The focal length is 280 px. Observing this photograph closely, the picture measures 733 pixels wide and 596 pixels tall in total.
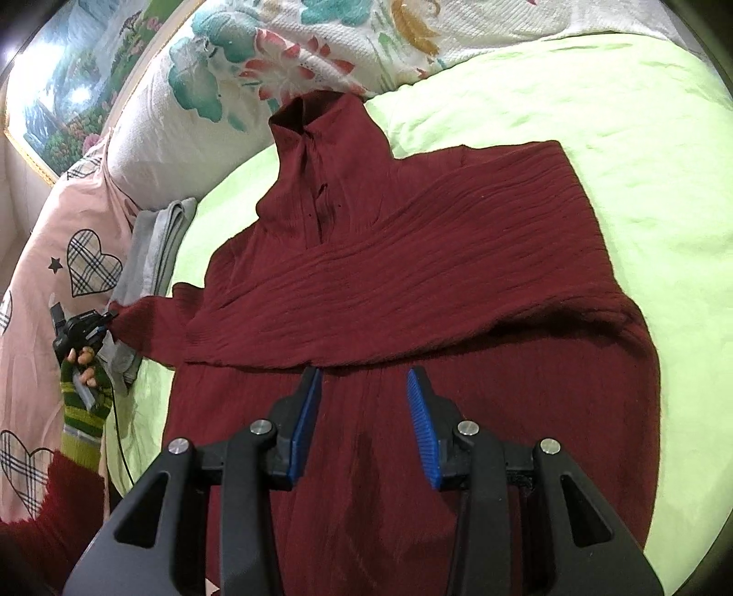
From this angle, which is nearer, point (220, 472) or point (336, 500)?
point (220, 472)

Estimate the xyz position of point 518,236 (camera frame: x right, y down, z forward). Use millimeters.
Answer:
(99, -43, 158)

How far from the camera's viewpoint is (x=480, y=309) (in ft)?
0.509

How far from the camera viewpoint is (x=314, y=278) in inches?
9.76

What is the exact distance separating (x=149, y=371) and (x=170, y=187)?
0.455 meters

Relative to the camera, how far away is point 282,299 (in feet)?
0.832

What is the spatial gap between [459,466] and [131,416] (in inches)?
22.70

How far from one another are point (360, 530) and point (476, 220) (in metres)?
0.216

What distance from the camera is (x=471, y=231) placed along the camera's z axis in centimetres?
18.2

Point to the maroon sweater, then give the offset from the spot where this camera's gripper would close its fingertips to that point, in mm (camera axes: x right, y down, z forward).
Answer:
(412, 284), offset (33, -50, 63)

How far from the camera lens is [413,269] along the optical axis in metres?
0.198

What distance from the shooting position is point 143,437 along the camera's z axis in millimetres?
315

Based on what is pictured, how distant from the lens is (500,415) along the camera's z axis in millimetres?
124

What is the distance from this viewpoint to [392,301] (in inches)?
7.73

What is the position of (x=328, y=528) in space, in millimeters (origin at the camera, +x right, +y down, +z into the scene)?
(-23, 145, 140)

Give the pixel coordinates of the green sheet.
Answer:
[619,115]

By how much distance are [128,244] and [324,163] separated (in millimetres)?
694

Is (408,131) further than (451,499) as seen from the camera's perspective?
Yes

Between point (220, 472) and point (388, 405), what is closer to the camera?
point (220, 472)
